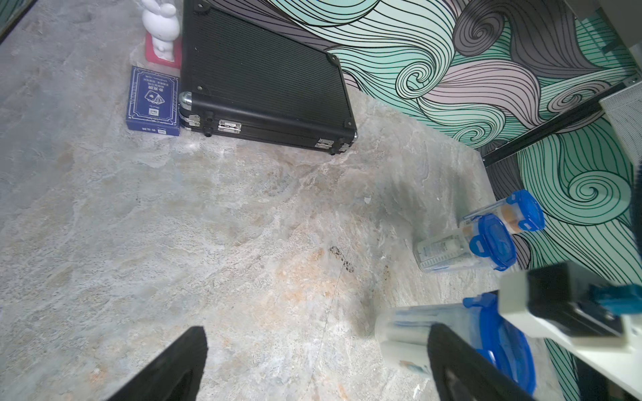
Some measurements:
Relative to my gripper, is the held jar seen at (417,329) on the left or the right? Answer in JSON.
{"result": "right"}
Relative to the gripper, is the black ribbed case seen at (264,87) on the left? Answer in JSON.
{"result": true}
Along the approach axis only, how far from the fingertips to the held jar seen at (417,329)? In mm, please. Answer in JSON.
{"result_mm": 116}
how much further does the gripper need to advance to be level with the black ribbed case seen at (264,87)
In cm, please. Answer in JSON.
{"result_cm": 33.7}
